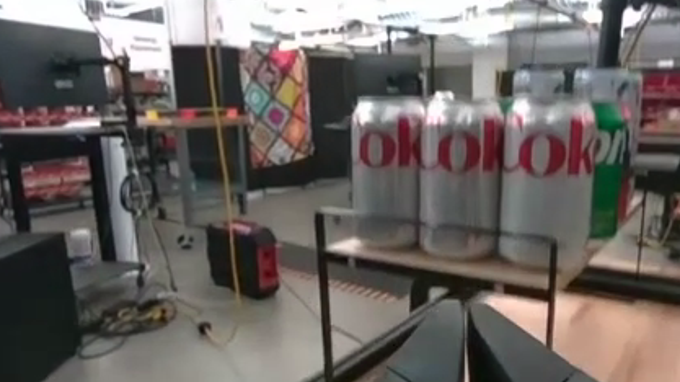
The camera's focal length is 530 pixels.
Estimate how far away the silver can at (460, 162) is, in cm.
39.2
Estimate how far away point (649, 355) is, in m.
0.568
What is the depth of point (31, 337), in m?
2.054
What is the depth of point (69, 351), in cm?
230.5
